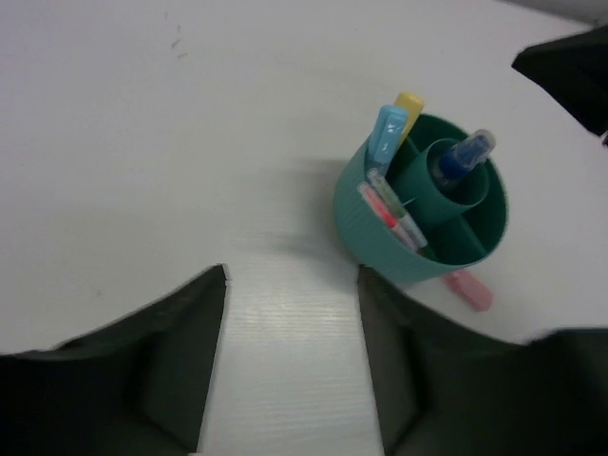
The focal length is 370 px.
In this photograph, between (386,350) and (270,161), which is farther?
(270,161)

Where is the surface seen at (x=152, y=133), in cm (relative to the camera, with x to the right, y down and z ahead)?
(-15.0, -9.1, 35.7)

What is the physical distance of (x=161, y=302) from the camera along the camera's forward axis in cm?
10.4

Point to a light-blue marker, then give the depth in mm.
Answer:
(388, 133), 300 mm

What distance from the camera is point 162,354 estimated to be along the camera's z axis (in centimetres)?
8.3

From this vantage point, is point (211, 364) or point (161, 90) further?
point (161, 90)

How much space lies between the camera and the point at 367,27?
1.641ft

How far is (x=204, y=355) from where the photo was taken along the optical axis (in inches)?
4.56

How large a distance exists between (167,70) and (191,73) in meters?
0.024

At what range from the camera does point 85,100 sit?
34.8 centimetres

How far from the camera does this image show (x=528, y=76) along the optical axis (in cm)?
26.4

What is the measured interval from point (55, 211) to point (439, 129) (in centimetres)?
35.2

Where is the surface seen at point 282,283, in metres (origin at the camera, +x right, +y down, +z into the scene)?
(-0.023, 0.052, 0.348)

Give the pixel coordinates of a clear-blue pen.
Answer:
(465, 157)

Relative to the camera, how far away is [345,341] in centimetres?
34.7

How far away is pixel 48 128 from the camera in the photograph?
32.9cm

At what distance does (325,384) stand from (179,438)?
0.838ft

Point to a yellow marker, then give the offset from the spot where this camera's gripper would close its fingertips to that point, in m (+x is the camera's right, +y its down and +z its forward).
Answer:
(411, 103), offset (0.092, -0.121, 0.154)

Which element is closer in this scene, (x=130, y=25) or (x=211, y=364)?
(x=211, y=364)

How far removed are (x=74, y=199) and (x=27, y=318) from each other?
0.102 m
